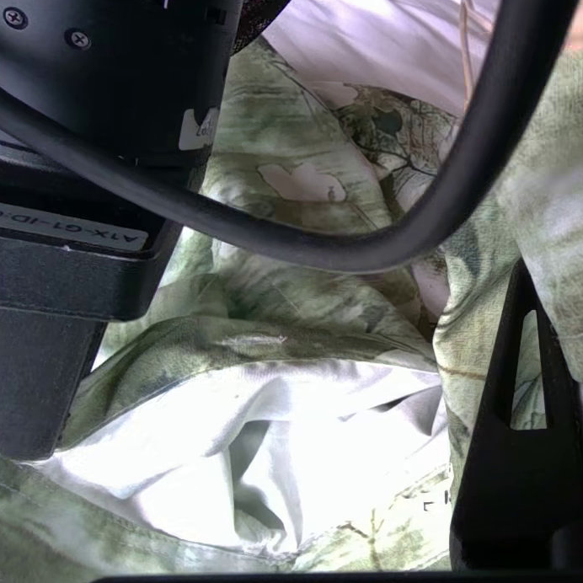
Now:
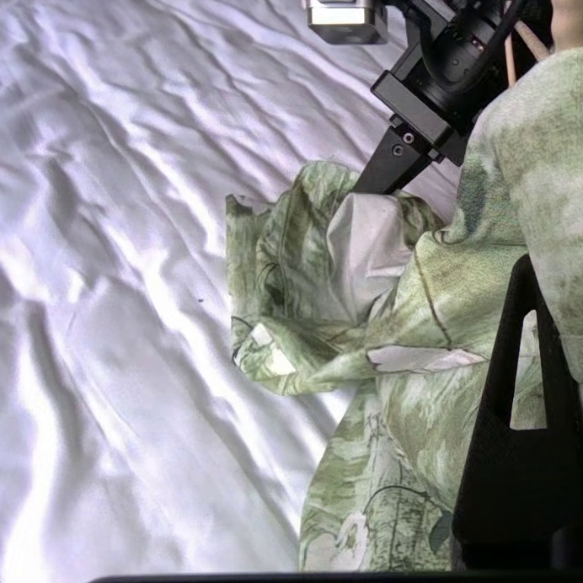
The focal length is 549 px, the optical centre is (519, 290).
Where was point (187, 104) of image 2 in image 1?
out of view
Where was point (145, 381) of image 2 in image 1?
out of view
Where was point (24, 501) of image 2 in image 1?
out of view
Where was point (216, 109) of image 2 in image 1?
out of view
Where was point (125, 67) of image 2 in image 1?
out of view
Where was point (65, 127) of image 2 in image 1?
out of view
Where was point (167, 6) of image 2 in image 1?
out of view
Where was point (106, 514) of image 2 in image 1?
out of view
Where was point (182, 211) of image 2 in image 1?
out of view
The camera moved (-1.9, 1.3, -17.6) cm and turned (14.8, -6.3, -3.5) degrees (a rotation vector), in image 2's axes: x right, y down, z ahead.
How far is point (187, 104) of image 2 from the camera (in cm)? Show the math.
In image 1: out of view, so can't triangulate
Depth by eye ≈ 52.6 cm
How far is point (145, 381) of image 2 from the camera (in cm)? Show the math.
In image 1: out of view, so can't triangulate
Depth by eye ≈ 36.7 cm
